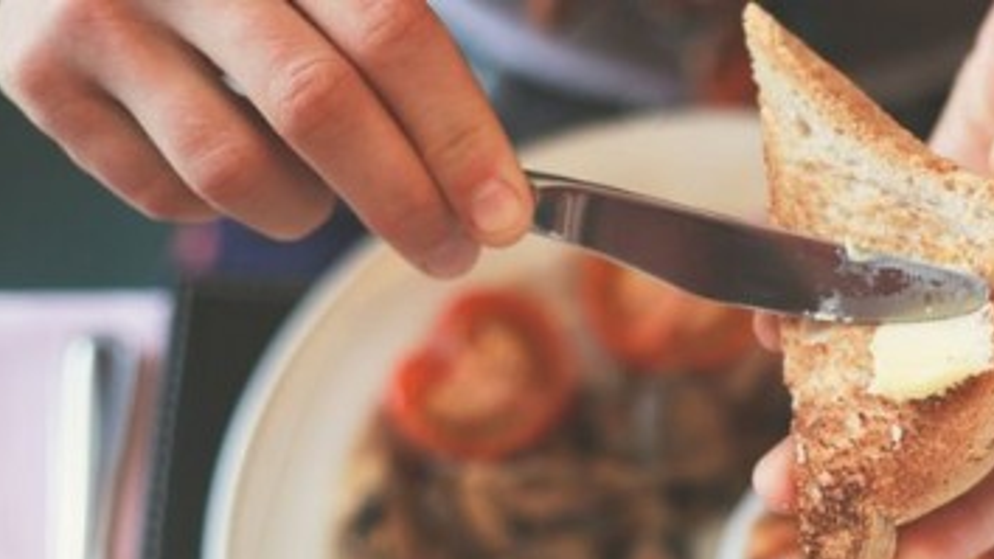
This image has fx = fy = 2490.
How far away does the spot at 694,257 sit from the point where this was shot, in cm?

54.6 centimeters

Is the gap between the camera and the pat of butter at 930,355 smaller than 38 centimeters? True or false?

False

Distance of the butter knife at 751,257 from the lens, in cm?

54.7 centimeters

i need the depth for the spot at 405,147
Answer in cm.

54.4 centimeters

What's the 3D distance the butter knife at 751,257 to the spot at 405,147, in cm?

7.9 centimeters

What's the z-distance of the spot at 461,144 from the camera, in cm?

54.3 centimeters

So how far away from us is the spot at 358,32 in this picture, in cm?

53.4 centimeters

